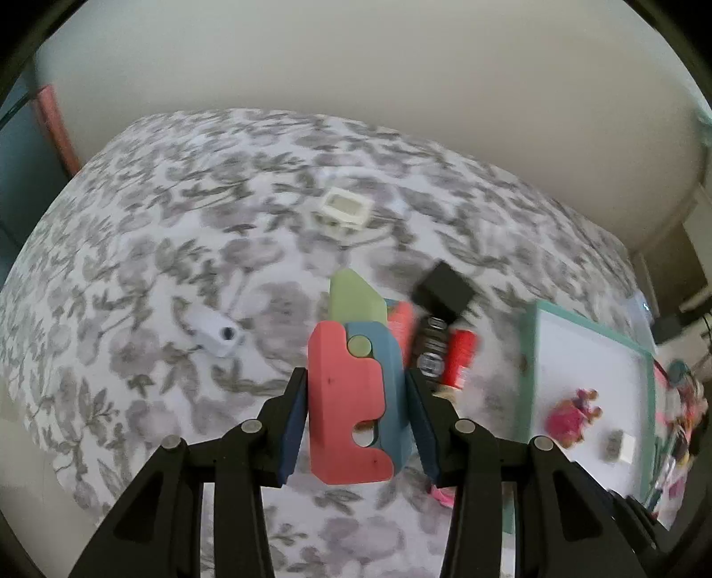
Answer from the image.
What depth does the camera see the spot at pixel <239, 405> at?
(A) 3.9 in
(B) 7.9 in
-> (B)
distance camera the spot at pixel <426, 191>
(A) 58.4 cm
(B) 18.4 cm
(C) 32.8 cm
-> (C)
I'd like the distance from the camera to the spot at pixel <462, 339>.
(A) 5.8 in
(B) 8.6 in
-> (B)
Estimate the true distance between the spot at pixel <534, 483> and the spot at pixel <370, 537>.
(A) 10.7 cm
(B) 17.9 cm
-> (B)
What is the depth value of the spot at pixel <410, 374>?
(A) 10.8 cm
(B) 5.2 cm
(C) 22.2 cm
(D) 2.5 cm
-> (A)
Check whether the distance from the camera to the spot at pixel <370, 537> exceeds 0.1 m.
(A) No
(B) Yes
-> (B)
